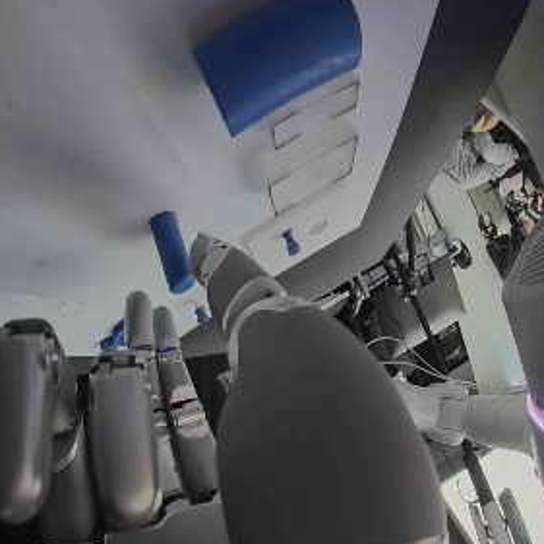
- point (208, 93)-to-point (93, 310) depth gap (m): 0.078
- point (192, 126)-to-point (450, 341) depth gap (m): 2.385
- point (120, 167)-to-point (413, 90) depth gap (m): 0.071
